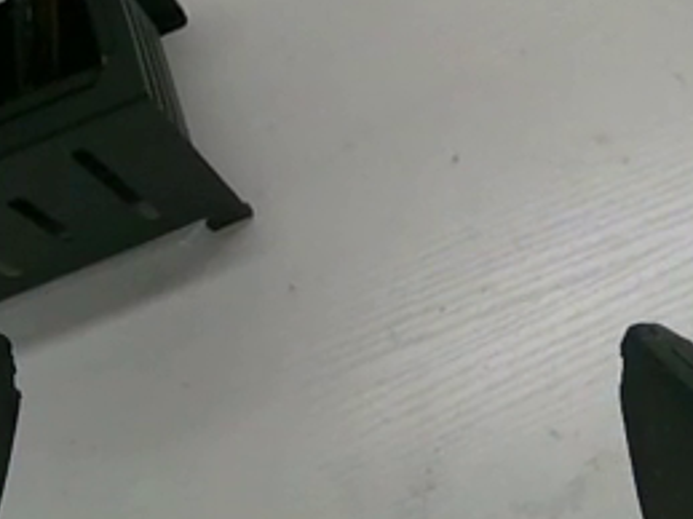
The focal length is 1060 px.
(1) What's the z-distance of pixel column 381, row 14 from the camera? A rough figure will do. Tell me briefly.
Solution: Looking through the camera, pixel column 381, row 14 is about 18 inches away.
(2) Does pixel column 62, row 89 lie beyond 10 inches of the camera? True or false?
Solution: True
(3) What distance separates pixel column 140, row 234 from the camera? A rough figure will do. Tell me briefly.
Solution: In camera coordinates, pixel column 140, row 234 has a depth of 17 inches.
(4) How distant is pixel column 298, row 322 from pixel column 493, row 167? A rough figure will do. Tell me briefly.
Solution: Pixel column 493, row 167 and pixel column 298, row 322 sit about 4 inches from each other.
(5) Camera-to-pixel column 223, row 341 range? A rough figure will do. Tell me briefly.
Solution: Relative to the camera, pixel column 223, row 341 sits at a depth of 17 inches.
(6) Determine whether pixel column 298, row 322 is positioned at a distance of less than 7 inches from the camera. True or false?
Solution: False
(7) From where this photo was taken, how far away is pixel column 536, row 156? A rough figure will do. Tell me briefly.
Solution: The range from the camera to pixel column 536, row 156 is 17 inches.
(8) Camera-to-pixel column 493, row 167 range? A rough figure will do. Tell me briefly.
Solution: Pixel column 493, row 167 has a depth from the camera of 17 inches.
